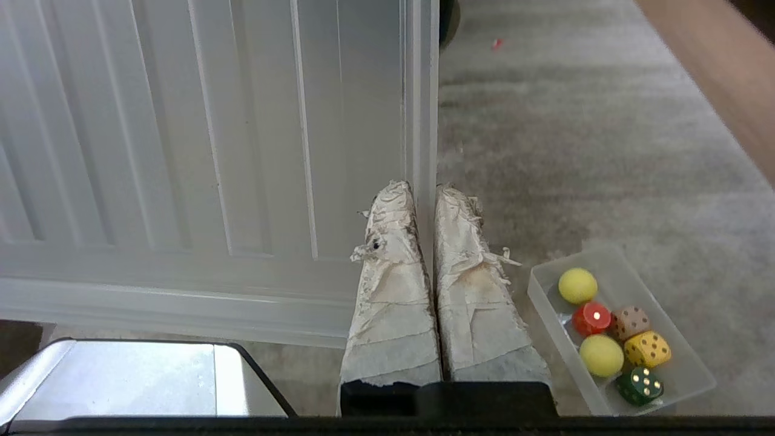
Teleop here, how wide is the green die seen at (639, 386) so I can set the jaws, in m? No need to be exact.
0.06 meters

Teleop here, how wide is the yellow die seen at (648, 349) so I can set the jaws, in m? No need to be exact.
0.07 meters

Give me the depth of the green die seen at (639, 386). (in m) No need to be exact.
0.61 meters

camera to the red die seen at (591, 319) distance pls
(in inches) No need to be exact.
26 inches

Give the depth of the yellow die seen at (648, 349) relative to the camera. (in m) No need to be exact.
0.63 meters

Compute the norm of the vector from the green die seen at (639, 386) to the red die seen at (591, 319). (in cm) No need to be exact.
12 centimeters

